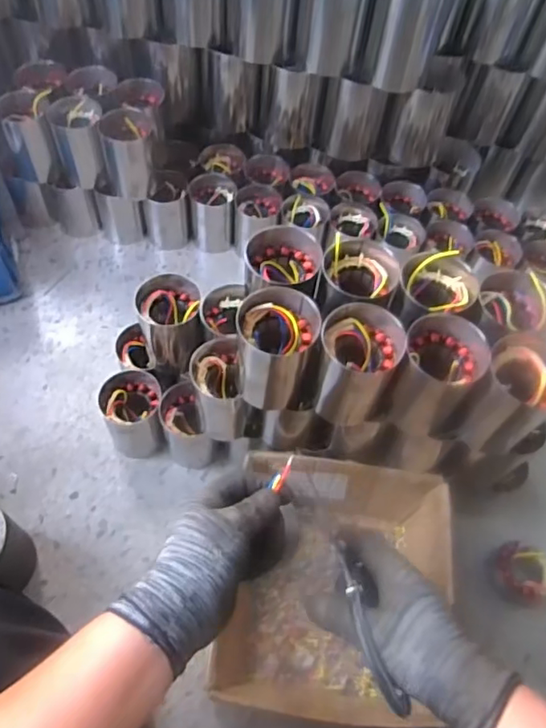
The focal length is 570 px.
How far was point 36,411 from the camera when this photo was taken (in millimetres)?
933

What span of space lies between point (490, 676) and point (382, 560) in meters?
0.10

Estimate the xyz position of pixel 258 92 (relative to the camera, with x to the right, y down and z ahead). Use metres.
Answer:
(-0.026, -0.506, 1.047)

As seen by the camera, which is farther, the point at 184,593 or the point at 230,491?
the point at 230,491

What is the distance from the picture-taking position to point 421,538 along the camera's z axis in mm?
817

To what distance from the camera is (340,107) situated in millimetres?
1023

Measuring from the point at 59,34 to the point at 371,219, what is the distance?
2.145ft

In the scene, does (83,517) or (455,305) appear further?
(83,517)

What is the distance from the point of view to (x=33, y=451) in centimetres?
90.4

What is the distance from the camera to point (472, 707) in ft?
1.20

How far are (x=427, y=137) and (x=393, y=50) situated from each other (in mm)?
193

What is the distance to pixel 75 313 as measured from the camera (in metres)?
1.04

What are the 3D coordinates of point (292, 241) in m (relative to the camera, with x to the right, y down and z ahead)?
(0.024, -0.149, 0.689)

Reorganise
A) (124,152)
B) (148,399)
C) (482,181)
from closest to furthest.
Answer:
(148,399), (124,152), (482,181)

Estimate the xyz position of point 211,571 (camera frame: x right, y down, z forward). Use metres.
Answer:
(-0.042, 0.141, 0.391)

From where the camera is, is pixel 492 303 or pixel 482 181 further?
pixel 482 181

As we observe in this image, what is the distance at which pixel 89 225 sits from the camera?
113.7 centimetres

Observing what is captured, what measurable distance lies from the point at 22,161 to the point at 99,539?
26.56 inches

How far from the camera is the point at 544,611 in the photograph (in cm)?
82.2

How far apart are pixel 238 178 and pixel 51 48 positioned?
0.41m

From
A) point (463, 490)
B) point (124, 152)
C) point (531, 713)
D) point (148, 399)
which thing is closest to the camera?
point (531, 713)

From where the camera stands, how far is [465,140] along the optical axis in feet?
3.75

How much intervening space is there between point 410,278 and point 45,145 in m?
0.70
